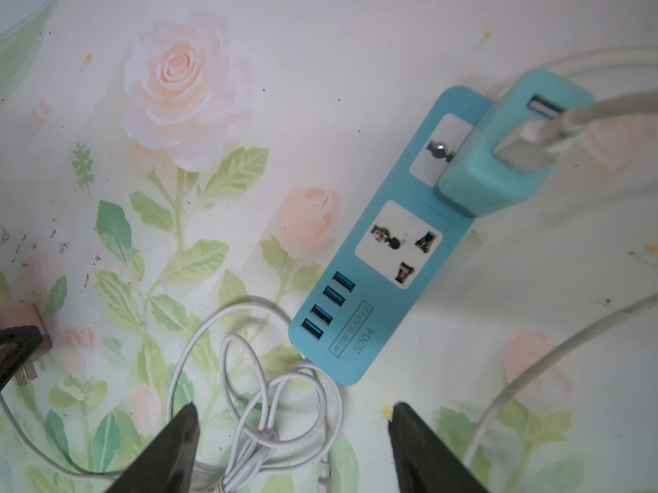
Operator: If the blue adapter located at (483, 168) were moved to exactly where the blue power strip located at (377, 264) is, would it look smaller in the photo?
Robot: yes
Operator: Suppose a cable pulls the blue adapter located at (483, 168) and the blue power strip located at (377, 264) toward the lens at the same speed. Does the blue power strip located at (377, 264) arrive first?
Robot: no
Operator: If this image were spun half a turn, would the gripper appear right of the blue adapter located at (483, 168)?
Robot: yes
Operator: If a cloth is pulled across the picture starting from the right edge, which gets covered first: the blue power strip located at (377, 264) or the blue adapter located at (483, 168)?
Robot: the blue adapter
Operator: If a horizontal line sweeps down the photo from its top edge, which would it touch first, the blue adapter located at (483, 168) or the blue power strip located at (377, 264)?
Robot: the blue adapter
